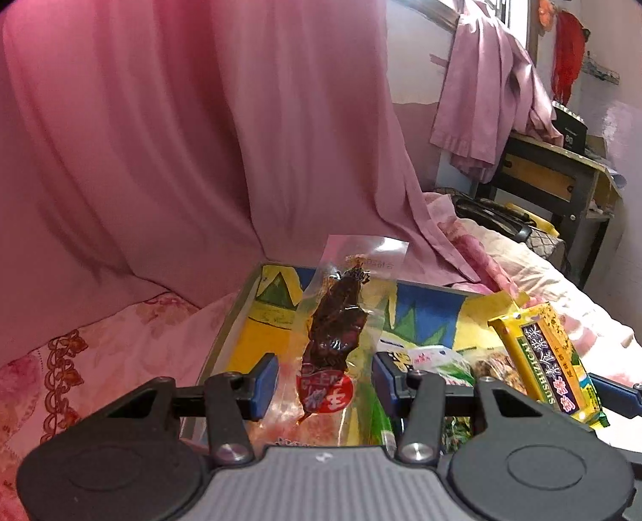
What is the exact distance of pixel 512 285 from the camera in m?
0.42

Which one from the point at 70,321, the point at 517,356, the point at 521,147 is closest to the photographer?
the point at 517,356

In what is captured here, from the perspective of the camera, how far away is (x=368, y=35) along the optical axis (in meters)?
0.38

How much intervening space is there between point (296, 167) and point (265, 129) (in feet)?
0.27

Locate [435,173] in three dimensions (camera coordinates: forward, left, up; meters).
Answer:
(0.770, -0.297, 0.231)

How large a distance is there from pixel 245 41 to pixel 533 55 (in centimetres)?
114.3

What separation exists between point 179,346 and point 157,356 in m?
0.03

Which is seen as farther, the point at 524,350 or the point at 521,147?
the point at 521,147

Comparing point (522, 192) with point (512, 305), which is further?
point (522, 192)

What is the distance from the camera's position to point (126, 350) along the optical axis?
0.869 feet

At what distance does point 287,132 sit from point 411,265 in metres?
0.28

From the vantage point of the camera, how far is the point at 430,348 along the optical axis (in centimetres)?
31.1

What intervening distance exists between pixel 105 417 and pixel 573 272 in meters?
2.03

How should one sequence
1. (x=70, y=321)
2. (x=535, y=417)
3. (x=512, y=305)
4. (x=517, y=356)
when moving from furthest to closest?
(x=512, y=305) > (x=70, y=321) > (x=517, y=356) > (x=535, y=417)

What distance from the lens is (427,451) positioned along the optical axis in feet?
0.19

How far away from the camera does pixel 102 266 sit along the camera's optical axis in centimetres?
35.6

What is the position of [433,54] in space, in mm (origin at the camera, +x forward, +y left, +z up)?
(593, -257, 489)

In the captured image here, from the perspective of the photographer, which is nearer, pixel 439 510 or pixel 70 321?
pixel 439 510

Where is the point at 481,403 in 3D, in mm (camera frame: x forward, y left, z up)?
(73, -45, -39)

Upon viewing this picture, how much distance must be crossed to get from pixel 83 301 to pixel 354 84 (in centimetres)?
47.6

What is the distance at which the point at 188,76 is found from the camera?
1.116ft

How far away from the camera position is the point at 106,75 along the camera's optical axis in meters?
0.26

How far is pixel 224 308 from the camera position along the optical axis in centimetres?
35.3
